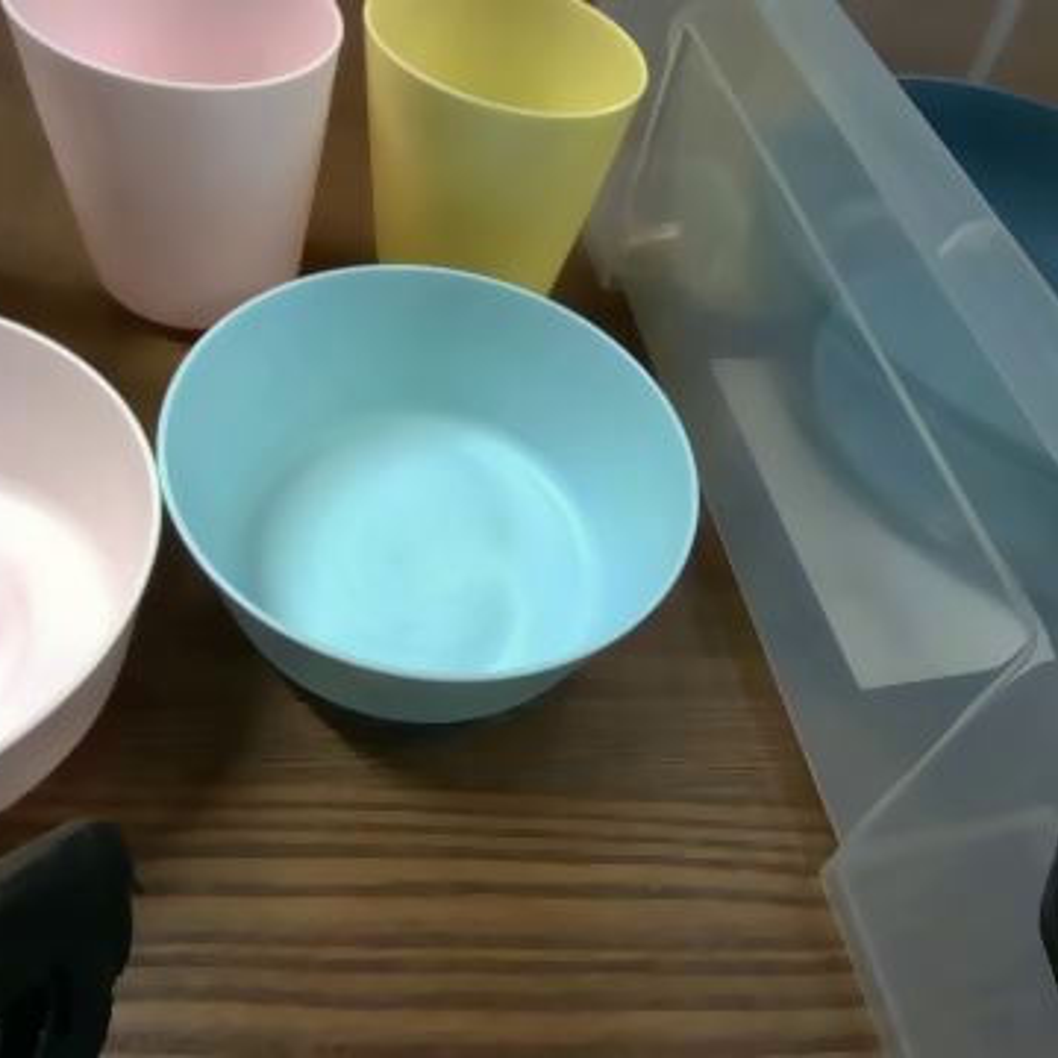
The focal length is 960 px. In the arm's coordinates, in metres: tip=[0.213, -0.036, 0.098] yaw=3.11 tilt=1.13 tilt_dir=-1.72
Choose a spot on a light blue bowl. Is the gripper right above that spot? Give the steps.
Light blue bowl: pixel (430, 465)
Where the gripper would land: (437, 1054)
Offset right in the picture ≈ -0.019 m
Offset up in the picture ≈ 0.144 m
Picture right, in the arm's axes = (cos(yaw), sin(yaw)) = (cos(3.11), sin(3.11)) = (-1.000, 0.032)
Picture up, in the arm's axes = (-sin(yaw), cos(yaw)) = (-0.032, -1.000)
Move = offset right × picture right + offset up × picture up = -0.019 × (-1.000, 0.032) + 0.144 × (-0.032, -1.000) = (0.014, -0.145) m
Target = tip + move = (0.213, -0.036) + (0.014, -0.145) = (0.227, -0.181) m
Length of the move = √(0.014² + (-0.145)²) = 0.146 m
Lined up (within 0.02 m)? 0.146 ≥ 0.02, so no
